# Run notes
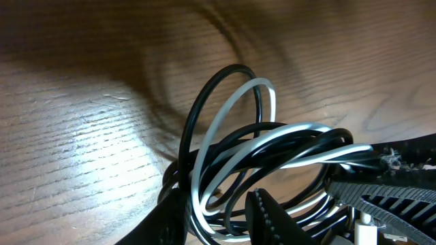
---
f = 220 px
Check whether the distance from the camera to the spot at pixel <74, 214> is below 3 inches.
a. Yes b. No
b. No
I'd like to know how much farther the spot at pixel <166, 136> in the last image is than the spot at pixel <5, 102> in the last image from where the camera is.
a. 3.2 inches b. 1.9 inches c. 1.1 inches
b. 1.9 inches
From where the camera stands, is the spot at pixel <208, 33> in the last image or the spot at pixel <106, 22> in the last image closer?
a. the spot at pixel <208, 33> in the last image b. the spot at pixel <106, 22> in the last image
b. the spot at pixel <106, 22> in the last image
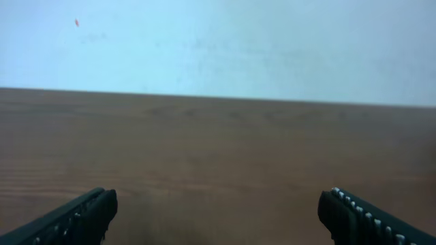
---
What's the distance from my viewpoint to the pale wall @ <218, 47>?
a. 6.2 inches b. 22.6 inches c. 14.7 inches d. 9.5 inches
b. 22.6 inches
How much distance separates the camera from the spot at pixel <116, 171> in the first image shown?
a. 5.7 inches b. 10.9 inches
a. 5.7 inches
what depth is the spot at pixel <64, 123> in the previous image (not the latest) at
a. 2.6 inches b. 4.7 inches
b. 4.7 inches
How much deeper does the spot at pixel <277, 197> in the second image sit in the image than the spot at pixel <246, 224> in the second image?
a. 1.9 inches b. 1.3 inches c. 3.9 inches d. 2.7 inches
a. 1.9 inches
